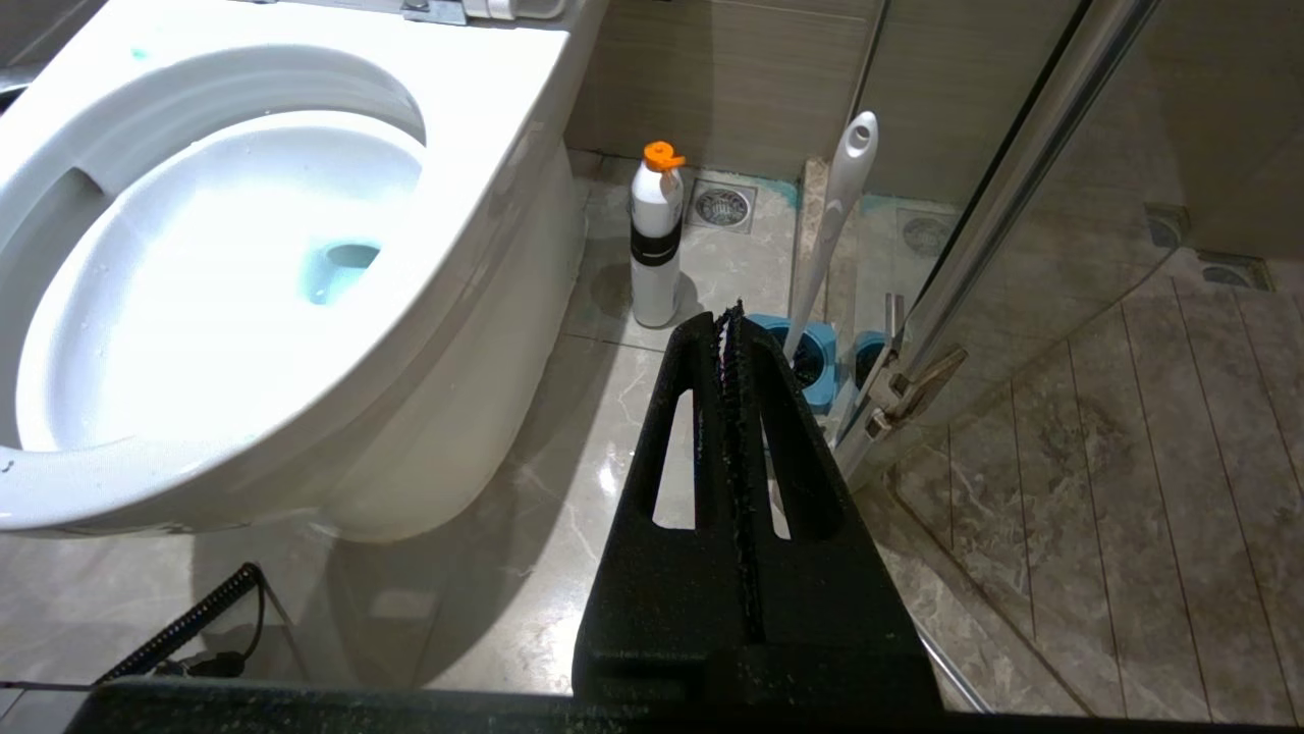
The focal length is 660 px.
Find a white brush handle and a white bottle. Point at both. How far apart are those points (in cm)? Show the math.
White brush handle: pixel (858, 146), depth: about 44.0 cm
White bottle: pixel (658, 185), depth: about 70.3 cm
Difference across the image: about 14.0 cm
Depth difference = 70.3 - 44.0 = 26.3 cm
Straight-line distance = sqrt(difference across the image^2 + depth difference^2) = sqrt(14.0^2 + 26.3^2) = 29.8 cm
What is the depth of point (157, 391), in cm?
50.8
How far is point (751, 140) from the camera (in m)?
1.001
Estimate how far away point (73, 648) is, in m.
0.690
